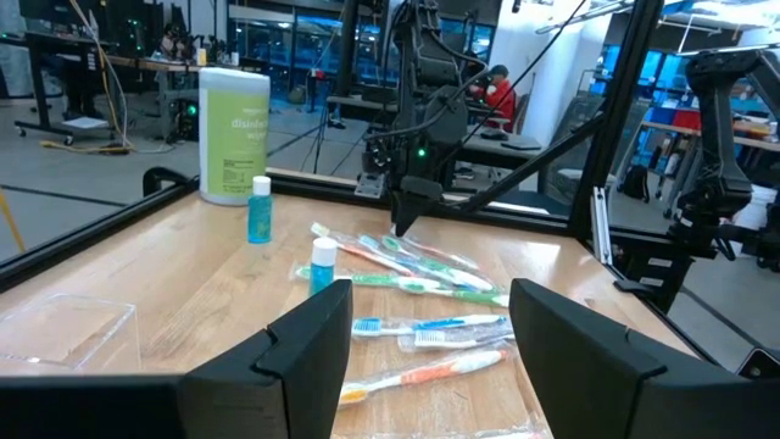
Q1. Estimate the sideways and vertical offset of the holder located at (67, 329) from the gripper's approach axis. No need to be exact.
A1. 29 centimeters to the left, 14 centimeters down

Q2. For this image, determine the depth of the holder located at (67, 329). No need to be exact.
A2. approximately 33 centimeters

